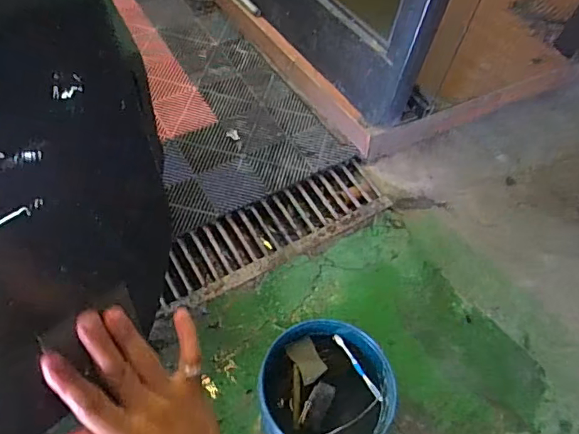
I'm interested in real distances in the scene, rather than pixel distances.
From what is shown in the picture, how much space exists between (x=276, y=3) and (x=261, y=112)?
0.496m

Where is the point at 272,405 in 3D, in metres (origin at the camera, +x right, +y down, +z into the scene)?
(-0.038, 0.424, 1.129)

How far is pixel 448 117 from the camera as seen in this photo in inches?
80.54

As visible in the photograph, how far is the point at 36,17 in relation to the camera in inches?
32.92

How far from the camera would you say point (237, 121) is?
2.011 meters

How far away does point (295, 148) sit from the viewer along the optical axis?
195.2 cm

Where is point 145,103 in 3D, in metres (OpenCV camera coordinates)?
(-0.302, -0.238, 1.051)

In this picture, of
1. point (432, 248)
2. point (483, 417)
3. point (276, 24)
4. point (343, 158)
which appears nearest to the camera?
point (483, 417)

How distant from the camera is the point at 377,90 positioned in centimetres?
177.6

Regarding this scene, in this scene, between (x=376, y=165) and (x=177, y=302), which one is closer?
(x=177, y=302)

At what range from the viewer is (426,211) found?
1823 millimetres

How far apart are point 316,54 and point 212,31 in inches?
22.57

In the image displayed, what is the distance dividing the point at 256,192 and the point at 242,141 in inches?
9.74

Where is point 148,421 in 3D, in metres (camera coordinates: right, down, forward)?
(-0.108, 0.157, 0.385)

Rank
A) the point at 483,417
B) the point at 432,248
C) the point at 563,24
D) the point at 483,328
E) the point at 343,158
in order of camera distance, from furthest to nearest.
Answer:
the point at 563,24
the point at 343,158
the point at 432,248
the point at 483,328
the point at 483,417

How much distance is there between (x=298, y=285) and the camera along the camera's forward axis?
5.369 feet

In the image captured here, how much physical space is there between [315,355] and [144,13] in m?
1.910

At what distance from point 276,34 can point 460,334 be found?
1414mm

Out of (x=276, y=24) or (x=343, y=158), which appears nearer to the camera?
(x=343, y=158)

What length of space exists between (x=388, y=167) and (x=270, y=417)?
1.177 meters

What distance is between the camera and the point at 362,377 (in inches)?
46.69

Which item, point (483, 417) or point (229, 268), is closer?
point (483, 417)

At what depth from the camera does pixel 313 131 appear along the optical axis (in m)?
2.025
